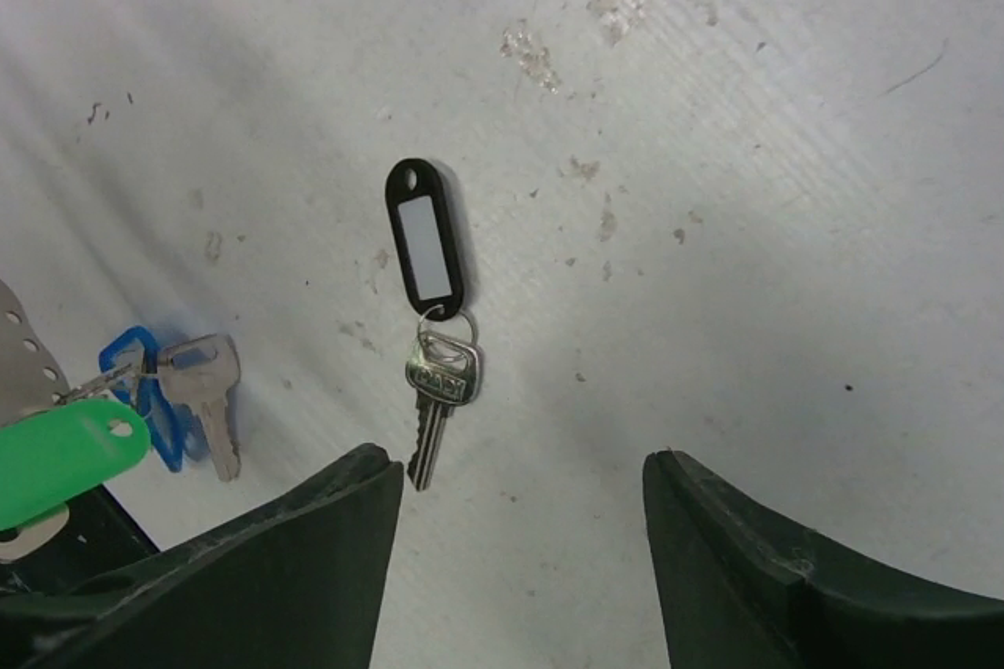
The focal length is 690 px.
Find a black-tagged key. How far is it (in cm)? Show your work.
Location: (414, 187)
Edge pixels: (410, 158), (439, 321)
Apparent size = √((439 - 410)² + (321 - 158)²) = 166 px
Physical size ≈ 4.8 cm
Distance = focal length · physical size / apparent size = 690 · 4.8 / 166 = 20.0 cm
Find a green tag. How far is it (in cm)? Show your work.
Location: (44, 459)
Edge pixels: (17, 422), (52, 511)
Apparent size = √((52 - 17)² + (511 - 422)²) = 96 px
Physical size ≈ 2.2 cm
Distance = focal length · physical size / apparent size = 690 · 2.2 / 96 = 15.8 cm
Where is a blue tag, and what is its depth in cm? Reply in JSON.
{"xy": [132, 346], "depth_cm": 24.0}
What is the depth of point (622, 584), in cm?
21.5
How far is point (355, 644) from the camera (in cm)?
11.0
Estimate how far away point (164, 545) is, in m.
0.262
